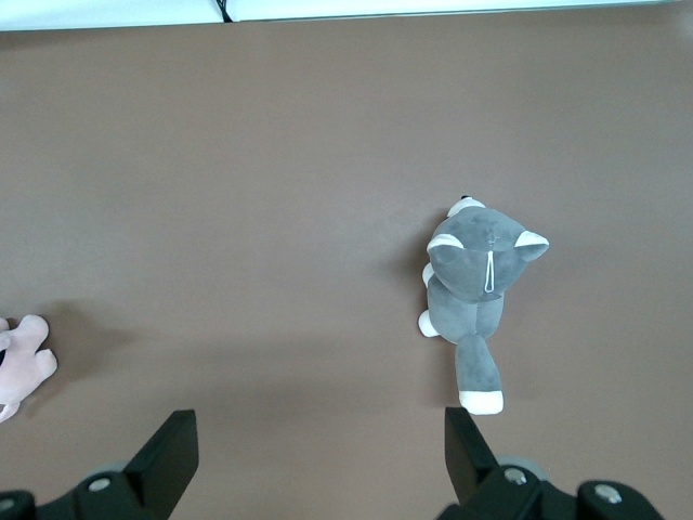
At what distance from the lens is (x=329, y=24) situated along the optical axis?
2.077 feet

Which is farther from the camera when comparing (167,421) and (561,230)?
(561,230)

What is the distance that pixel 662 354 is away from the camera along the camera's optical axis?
0.621 m

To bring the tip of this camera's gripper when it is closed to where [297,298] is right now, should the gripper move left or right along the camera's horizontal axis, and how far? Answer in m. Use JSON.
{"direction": "left", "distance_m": 0.066}

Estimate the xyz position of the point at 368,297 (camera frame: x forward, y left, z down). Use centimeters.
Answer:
(62.1, -2.9, 5.3)

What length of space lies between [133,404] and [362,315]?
14.23 inches

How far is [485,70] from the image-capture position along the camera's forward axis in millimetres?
631

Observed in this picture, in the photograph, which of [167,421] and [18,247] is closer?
[167,421]

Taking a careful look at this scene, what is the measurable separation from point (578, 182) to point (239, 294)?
534 mm

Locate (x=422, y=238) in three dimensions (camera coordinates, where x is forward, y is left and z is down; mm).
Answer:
(624, -109, -34)

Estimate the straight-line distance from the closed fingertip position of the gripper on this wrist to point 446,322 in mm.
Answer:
413

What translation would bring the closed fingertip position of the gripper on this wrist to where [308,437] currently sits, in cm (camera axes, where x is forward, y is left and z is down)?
(45.1, 5.0, 19.8)

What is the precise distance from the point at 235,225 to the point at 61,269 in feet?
0.880

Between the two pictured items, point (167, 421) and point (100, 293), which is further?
point (100, 293)

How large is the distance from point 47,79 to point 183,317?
16.42 inches

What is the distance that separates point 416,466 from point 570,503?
571 mm

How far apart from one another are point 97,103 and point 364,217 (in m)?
0.438

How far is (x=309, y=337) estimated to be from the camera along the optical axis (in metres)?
0.619

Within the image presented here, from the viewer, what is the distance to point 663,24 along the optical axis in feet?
2.081

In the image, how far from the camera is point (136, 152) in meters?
0.625

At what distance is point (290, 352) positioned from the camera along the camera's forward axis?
24.33 inches

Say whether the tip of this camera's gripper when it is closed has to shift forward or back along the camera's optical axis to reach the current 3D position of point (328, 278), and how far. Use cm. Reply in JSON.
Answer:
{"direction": "forward", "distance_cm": 45.7}

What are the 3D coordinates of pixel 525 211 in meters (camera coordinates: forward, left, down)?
(0.626, -0.264, -0.075)

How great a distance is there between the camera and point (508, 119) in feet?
2.065

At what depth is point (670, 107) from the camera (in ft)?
2.071
